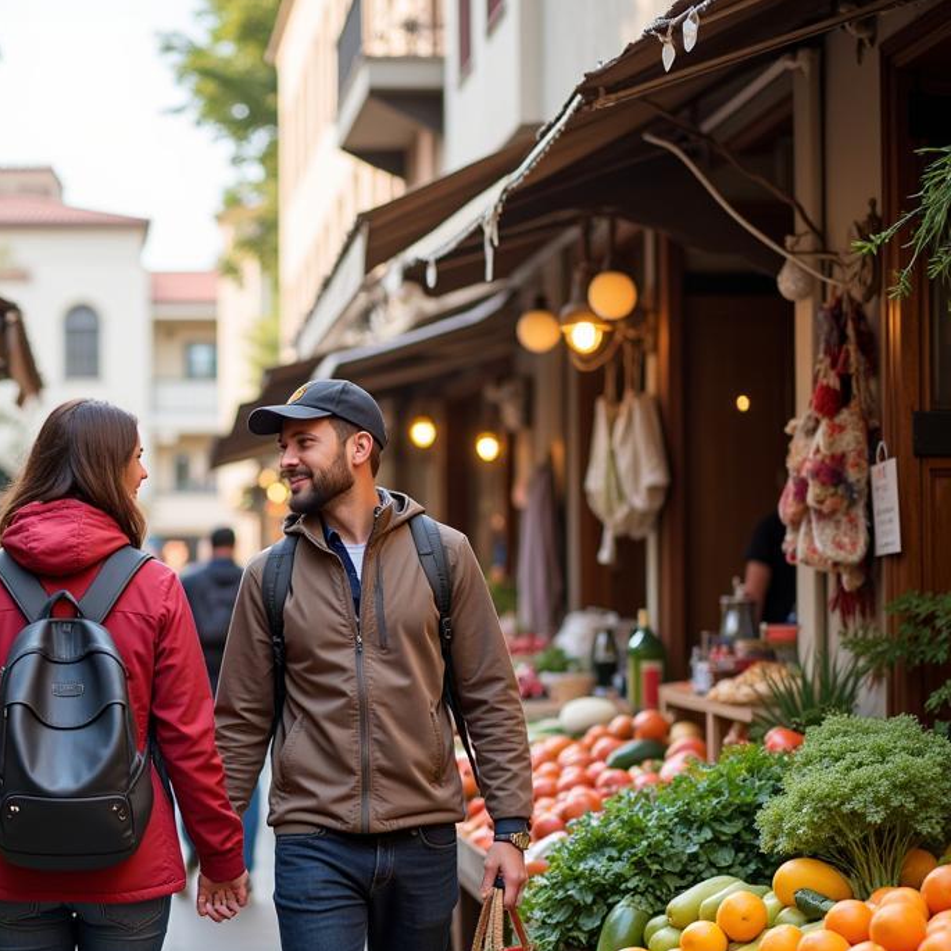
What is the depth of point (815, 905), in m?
5.047
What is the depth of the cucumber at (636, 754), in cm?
896.9
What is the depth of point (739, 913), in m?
5.250
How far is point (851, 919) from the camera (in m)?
4.711
